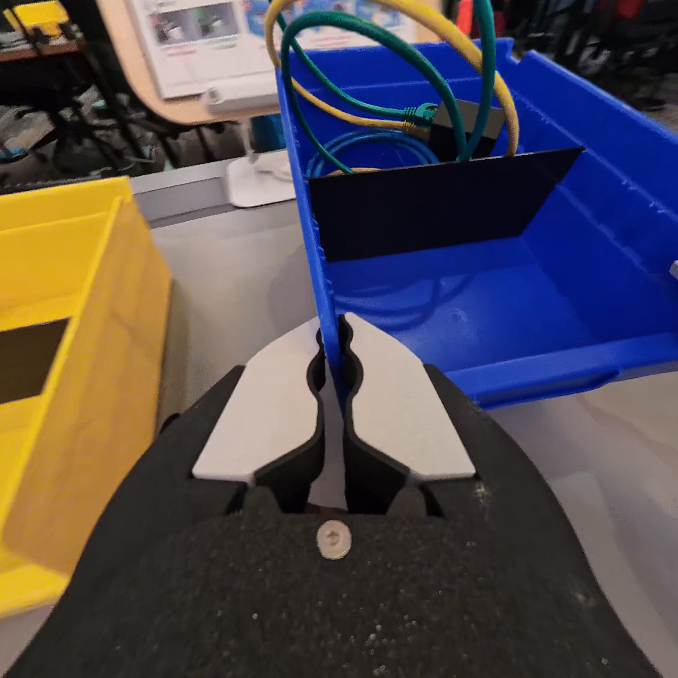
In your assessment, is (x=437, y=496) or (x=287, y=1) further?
(x=287, y=1)

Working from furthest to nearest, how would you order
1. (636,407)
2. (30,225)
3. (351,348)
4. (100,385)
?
1. (30,225)
2. (636,407)
3. (100,385)
4. (351,348)

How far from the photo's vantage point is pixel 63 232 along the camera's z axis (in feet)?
0.879

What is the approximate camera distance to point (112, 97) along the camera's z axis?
1.350m

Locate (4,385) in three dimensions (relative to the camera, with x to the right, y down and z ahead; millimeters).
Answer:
(-260, 36, 223)

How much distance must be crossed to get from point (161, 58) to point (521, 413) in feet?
1.517

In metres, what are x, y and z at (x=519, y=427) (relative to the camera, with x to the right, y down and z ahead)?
(0.133, 0.066, 0.213)

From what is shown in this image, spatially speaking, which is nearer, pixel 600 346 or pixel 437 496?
pixel 437 496

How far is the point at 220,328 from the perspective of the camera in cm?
28.3

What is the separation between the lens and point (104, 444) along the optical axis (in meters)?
0.162

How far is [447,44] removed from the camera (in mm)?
250

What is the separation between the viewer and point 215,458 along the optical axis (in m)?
0.066

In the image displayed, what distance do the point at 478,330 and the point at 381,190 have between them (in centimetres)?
12.1

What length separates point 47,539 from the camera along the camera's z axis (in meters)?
0.116

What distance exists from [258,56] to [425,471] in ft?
1.346

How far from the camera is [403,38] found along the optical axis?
0.324m

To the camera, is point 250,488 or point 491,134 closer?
point 250,488

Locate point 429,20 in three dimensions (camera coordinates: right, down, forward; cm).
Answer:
(4.1, -14.4, 13.1)

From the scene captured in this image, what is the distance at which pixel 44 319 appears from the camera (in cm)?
29.4

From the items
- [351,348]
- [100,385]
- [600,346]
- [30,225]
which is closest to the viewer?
[351,348]

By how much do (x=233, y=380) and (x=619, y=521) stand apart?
0.796 ft

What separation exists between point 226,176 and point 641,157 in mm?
503

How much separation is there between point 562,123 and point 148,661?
0.324 metres
